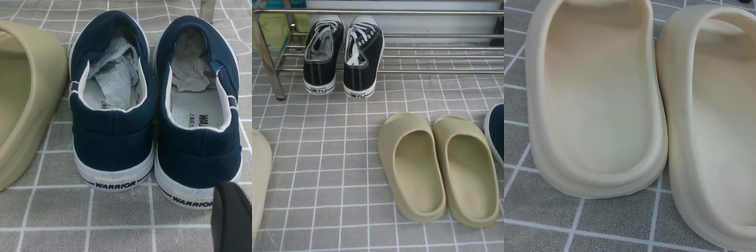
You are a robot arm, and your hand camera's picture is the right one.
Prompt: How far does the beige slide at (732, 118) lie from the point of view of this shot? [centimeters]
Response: 28.4

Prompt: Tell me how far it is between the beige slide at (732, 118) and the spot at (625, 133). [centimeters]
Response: 9.3

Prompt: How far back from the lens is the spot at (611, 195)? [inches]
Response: 9.1

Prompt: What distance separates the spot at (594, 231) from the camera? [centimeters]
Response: 22.7

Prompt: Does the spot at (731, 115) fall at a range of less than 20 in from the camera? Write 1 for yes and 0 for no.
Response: 1

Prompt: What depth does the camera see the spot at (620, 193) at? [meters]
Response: 0.230

